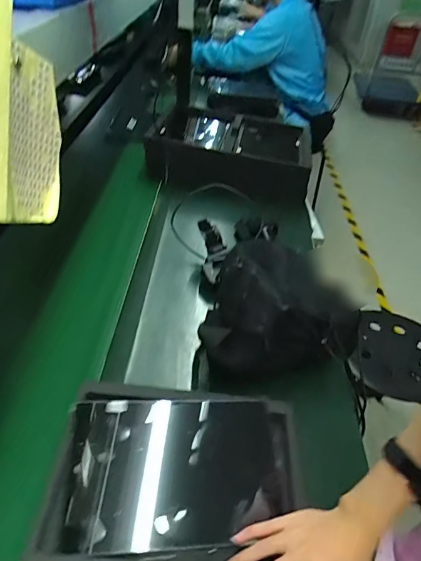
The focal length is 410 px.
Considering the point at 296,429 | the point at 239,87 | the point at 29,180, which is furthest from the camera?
the point at 239,87

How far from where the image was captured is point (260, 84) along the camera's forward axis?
2.581 meters

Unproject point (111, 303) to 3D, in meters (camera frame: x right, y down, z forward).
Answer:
(-0.250, 0.058, 1.042)

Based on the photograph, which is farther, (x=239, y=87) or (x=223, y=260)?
(x=239, y=87)

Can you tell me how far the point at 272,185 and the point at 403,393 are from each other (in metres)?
0.613

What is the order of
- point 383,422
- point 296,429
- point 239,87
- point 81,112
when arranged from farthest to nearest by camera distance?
point 239,87 → point 81,112 → point 383,422 → point 296,429

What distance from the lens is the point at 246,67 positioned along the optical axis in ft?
7.658

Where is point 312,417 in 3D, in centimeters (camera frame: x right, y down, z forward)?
(14.3, 19.4, 58.2)

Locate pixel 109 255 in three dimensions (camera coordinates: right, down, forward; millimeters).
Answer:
(-251, -63, 1034)

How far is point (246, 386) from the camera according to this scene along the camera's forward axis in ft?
1.931

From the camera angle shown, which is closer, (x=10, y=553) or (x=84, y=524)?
(x=10, y=553)

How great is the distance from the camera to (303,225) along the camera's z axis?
112.3 centimetres

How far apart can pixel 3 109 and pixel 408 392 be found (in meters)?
1.065

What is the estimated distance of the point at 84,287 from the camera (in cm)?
101.2

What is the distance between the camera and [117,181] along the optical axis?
42.31 inches

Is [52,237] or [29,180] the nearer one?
[29,180]

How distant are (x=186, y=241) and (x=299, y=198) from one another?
370 millimetres

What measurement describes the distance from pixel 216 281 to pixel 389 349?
62.0cm

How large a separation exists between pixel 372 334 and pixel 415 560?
2.500ft

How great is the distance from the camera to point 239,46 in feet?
7.418

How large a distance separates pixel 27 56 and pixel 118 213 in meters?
0.752

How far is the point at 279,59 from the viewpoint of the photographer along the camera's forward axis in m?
2.374

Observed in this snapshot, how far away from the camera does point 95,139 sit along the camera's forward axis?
1.547m
